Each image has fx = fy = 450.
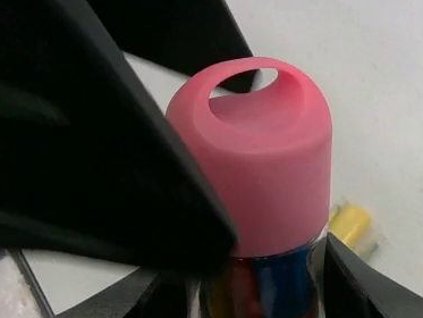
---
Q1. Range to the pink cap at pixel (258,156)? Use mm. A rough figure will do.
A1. Roughly 92 mm.

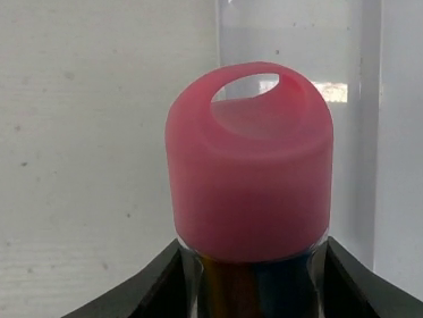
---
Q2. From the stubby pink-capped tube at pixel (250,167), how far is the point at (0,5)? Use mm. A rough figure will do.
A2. Around 191 mm, point to point.

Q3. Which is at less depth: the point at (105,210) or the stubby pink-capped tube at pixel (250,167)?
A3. It's the stubby pink-capped tube at pixel (250,167).

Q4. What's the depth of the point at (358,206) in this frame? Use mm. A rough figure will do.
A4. Depth: 245 mm.

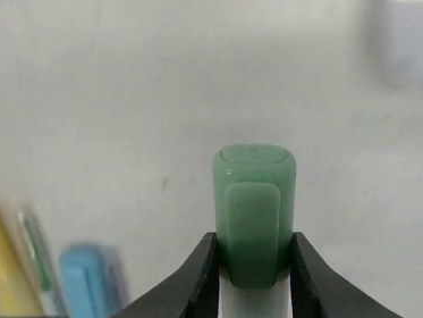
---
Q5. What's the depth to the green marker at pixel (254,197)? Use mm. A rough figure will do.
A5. It's 124 mm away.

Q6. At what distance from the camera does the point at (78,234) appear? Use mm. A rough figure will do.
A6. The camera is 268 mm from the point at (78,234).

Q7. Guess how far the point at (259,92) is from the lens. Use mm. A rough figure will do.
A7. I'd estimate 233 mm.

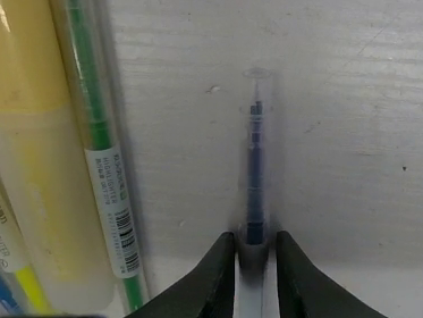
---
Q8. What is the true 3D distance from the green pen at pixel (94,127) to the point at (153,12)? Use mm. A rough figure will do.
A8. About 34 mm apart.

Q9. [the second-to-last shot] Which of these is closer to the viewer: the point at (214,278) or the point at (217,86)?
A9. The nearer one is the point at (214,278).

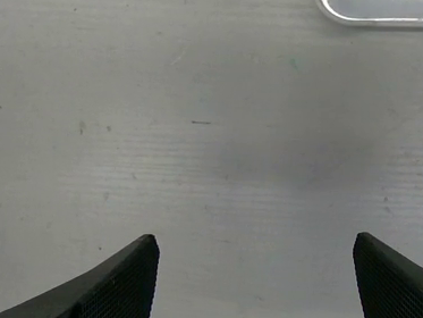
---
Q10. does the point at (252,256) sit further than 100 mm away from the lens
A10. yes

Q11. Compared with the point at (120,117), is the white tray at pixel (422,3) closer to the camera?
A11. yes

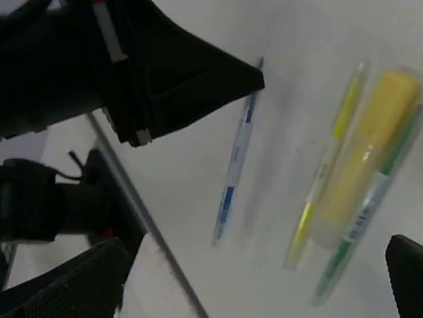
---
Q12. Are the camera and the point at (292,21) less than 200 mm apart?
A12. no

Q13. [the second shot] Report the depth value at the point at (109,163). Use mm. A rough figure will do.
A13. About 249 mm from the camera.

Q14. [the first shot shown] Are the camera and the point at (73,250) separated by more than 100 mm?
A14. no

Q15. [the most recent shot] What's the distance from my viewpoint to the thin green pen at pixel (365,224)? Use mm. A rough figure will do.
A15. Approximately 266 mm.

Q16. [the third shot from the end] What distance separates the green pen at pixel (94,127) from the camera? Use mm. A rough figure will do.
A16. Maybe 125 mm.

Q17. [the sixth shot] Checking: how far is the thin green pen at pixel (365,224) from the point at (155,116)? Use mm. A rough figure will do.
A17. Around 141 mm.

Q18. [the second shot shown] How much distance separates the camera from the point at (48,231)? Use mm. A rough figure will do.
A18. The point at (48,231) sits about 256 mm away.

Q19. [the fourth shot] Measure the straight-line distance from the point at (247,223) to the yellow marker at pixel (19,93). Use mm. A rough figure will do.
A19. Looks like 74 mm.

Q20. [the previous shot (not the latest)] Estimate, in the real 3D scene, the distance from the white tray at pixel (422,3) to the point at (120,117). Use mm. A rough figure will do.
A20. Close to 148 mm.

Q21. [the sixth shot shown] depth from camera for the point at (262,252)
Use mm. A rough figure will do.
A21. Roughly 346 mm.

